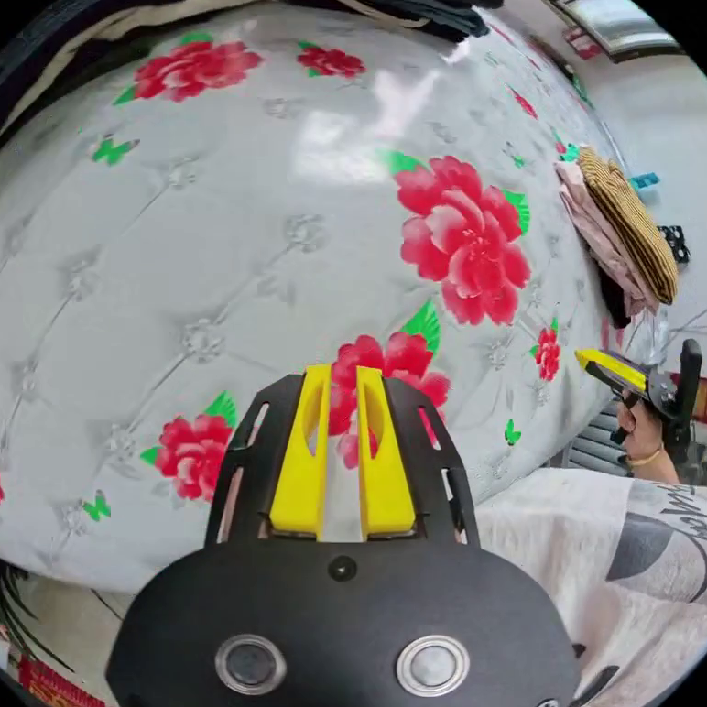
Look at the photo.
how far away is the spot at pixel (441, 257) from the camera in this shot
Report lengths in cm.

Maybe 15.9 centimeters.

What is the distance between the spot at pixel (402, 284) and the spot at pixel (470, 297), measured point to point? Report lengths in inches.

Close to 2.2 inches.

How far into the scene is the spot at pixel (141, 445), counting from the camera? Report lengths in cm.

It's about 9.9 centimeters away.

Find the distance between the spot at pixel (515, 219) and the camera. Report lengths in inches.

Looks like 7.3 inches.

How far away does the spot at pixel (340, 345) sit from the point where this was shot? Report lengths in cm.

I'd say 13.9 centimeters.

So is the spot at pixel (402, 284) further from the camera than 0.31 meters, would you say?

No.

